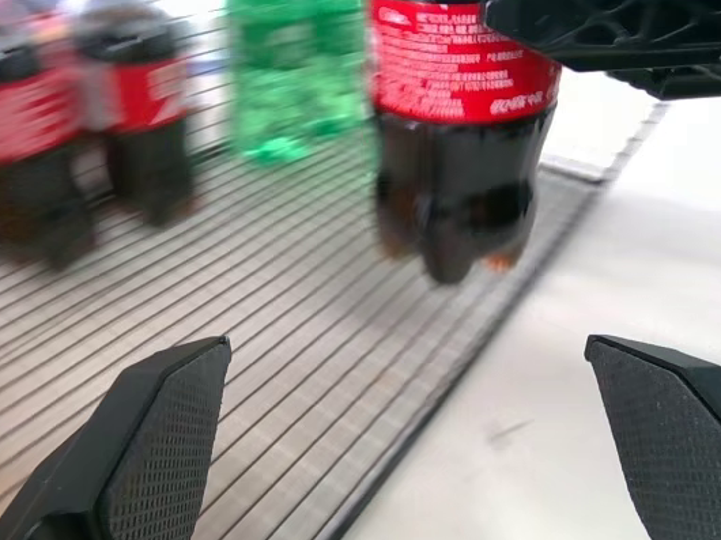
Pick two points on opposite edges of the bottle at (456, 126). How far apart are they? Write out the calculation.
Real size ≈ 5.6 cm
Endpoints: (377, 128), (548, 124)
Size in pixels = √((548 − 377)² + (128 − 124)²) = 171 px
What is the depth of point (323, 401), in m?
0.234
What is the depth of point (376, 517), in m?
0.194
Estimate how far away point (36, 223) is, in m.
0.269
